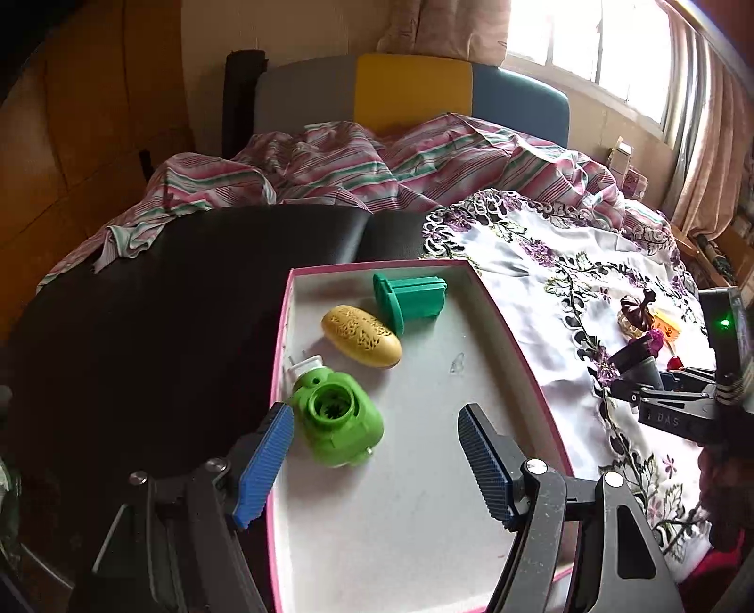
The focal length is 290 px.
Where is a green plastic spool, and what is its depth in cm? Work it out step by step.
Pixel: (401, 299)
Edges: (377, 304), (442, 307)
Span in the image = sqrt((442 - 377)^2 + (307 - 304)^2) = 65 px
Physical span ≈ 6.0 cm
Depth = focal length * physical span / span in the image = 290 * 6.0 / 65 = 26.8 cm
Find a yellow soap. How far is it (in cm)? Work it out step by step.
Pixel: (357, 333)
Edges: (348, 356), (376, 318)
Span in the image = sqrt((376 - 348)^2 + (356 - 318)^2) = 47 px
Physical span ≈ 3.7 cm
Depth = focal length * physical span / span in the image = 290 * 3.7 / 47 = 22.8 cm
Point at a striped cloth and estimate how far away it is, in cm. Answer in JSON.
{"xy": [454, 156], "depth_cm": 58.5}
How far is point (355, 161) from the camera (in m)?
0.573
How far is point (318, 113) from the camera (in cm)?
74.4
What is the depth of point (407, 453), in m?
0.185
